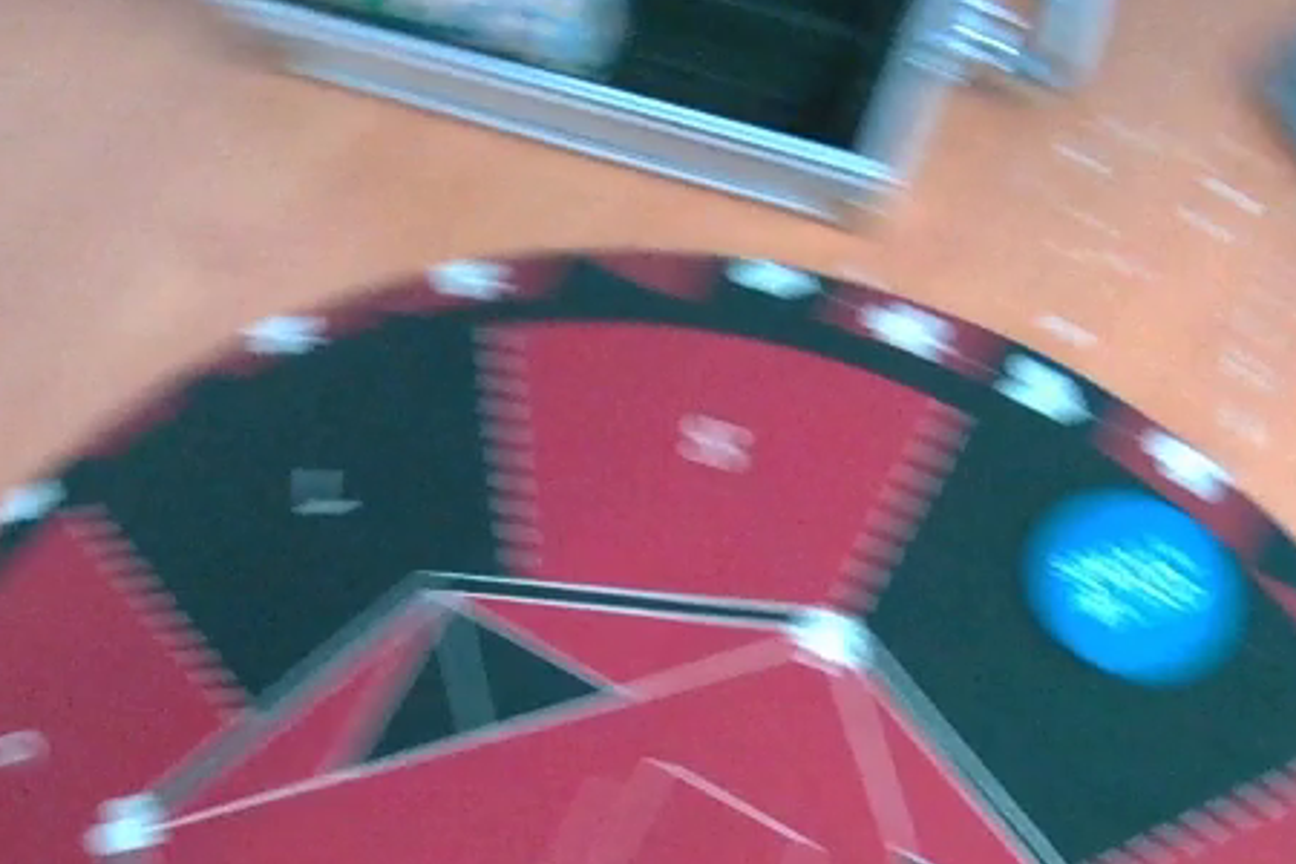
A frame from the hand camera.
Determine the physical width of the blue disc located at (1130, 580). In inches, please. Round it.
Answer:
2 in
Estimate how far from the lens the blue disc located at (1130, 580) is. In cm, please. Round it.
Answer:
30 cm
